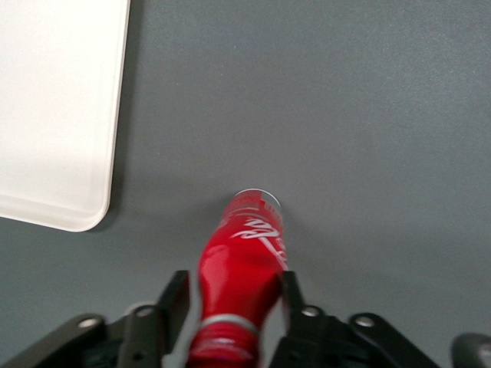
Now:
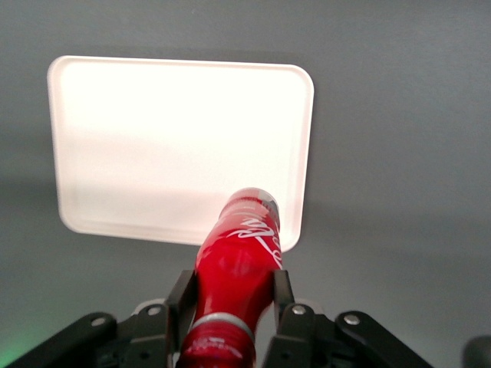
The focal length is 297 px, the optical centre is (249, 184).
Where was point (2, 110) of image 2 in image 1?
out of view
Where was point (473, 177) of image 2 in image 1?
[384, 153]
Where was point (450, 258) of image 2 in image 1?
[340, 276]
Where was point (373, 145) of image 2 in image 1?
[234, 79]
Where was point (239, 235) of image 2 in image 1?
moved
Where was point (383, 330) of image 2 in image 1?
on the gripper
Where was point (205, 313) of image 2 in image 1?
moved
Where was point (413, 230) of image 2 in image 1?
[289, 226]
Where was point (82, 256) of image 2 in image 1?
out of view
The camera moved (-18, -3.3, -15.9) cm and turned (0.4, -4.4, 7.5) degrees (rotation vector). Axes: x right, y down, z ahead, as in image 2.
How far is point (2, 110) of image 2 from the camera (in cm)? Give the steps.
Match in image 1: out of view, so can't triangulate
Depth ≈ 45.7 cm
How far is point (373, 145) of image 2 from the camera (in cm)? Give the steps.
Match in image 1: (234, 79)
Lens distortion: small
Without the rotation = (234, 79) rotated by (-0.4, 4.4, -7.5) degrees = (243, 83)
Disparity in x = 243 - 373 = -130 px
Pixels from centre = 243 - 249 = -6 px
Depth = (focal length * move right - pixels from centre * move ahead) / disparity = (297 * (-18) - (-6) * (-15.9)) / (-130) = (-5346 - 95.4) / (-130) = -5441.4 / (-130) = 41.9 cm
